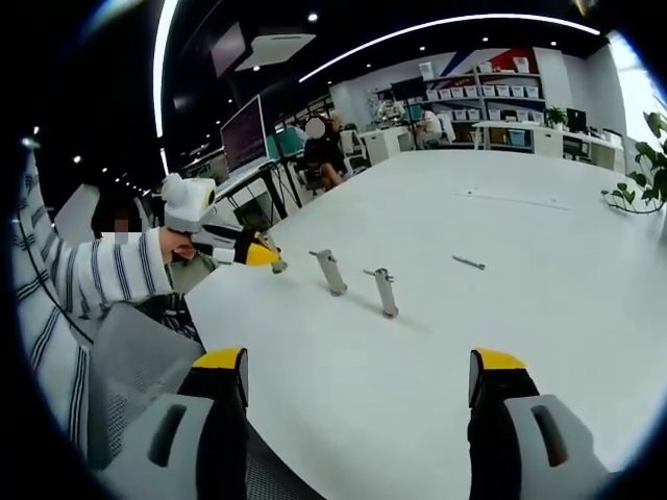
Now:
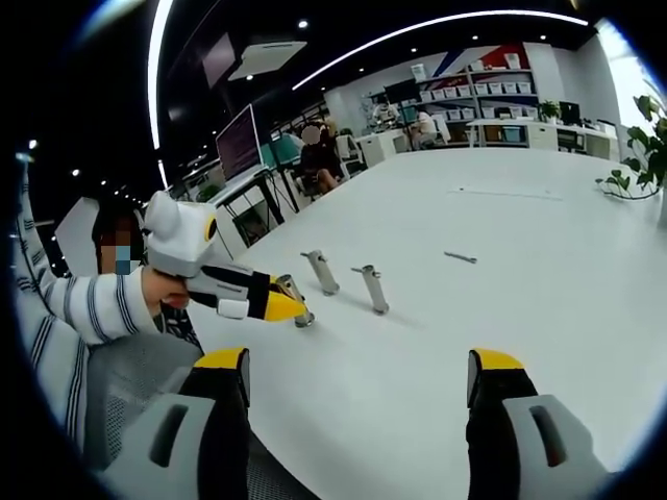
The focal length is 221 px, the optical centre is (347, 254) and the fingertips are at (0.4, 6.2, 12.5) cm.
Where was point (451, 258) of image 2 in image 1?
[459, 262]
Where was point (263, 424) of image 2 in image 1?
[264, 422]
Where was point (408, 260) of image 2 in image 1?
[416, 263]
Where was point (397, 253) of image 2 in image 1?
[405, 255]
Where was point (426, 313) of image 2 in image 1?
[434, 317]
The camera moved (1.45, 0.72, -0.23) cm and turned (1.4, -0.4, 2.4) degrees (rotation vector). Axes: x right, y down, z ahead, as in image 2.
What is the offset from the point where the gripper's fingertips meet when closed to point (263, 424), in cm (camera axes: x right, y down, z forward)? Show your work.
In image 1: (264, 422)
Lens distortion: too large to triangulate
Depth by eye: about 16.2 cm
Right of the camera: about -8.5 cm
Down from the camera: about 17.3 cm
From the fingertips = (right, down, depth) - fingertips = (-8.5, 17.3, 16.2) - (0.4, 6.2, 12.5) = (-8.9, 11.1, 3.7) cm
Between the fingers? no
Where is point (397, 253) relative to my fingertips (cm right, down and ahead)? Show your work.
In image 1: (405, 255)
Lens distortion: small
Without the rotation = (405, 255) rotated by (-1.4, 0.4, -2.4) degrees = (407, 258)
Parallax in x = 407 - 397 = 10 px
Pixels from centre = 407 - 347 = 60 px
Depth = (focal length * move right - pixels from centre * move ahead) / parallax = (221 * 1.45 - 60 * (-0.23)) / 10 = (320.45 - (-13.8)) / 10 = 334.25 / 10 = 33.4 cm
Right of the camera: about 7.7 cm
Down from the camera: about -0.1 cm
From the fingertips = (right, down, depth) - fingertips = (7.7, -0.1, 33.4) - (0.4, 6.2, 12.5) = (7.3, -6.3, 20.9) cm
Between the fingers? no
